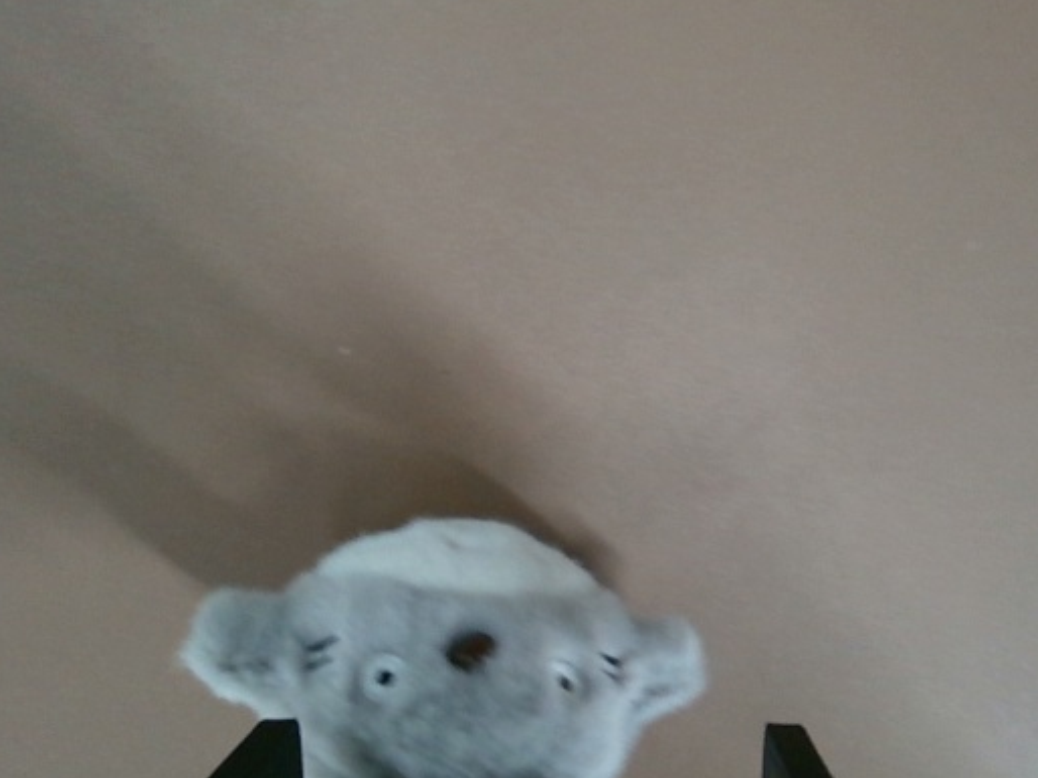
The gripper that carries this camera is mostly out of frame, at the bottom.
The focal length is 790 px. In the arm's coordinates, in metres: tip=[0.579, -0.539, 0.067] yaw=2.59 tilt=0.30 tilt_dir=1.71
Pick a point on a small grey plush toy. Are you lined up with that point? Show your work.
Small grey plush toy: pixel (469, 686)
Where the gripper would land: (530, 758)
Offset right in the picture ≈ -0.011 m
Offset up in the picture ≈ 0.017 m
Picture right, in the arm's axes = (cos(yaw), sin(yaw)) = (cos(2.59), sin(2.59)) = (-0.852, 0.524)
Picture up, in the arm's axes = (-sin(yaw), cos(yaw)) = (-0.524, -0.852)
Move = offset right * picture right + offset up * picture up = -0.011 * (-0.852, 0.524) + 0.017 * (-0.524, -0.852) = (0.000, -0.020) m
New position = tip + move = (0.579, -0.539) + (0.000, -0.020) = (0.579, -0.559) m
Distance to move = sqrt(0.000^2 + (-0.020)^2) = 0.02000 m
Lined up (within 0.02 m)? 0.02000 >= 0.02, so no
